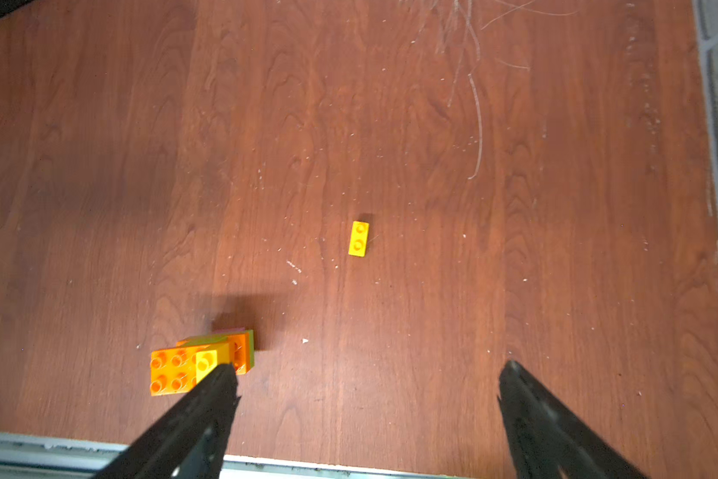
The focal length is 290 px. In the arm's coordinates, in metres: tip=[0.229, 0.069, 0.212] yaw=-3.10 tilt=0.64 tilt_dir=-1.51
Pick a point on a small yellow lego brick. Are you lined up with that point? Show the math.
Small yellow lego brick: at (358, 242)
Spot straight below the gripper: (372, 305)
Gap right in the picture: about -0.015 m
Gap up in the picture: about 0.059 m
Picture right, in the arm's axes = (cos(yaw), sin(yaw)) = (cos(-3.10), sin(-3.10)) = (-0.999, -0.042)
Picture up, in the arm's axes = (-sin(yaw), cos(yaw)) = (0.042, -0.999)
Move = gap right * picture right + gap up * picture up = -0.015 * (-0.999, -0.042) + 0.059 * (0.042, -0.999) = (0.017, -0.058) m
Target = tip + move = (0.229, 0.069) + (0.017, -0.058) = (0.246, 0.011) m
Length of the move = sqrt(0.017^2 + (-0.058)^2) = 0.060 m
Lined up (within 0.02 m)? 0.060 >= 0.02, so no
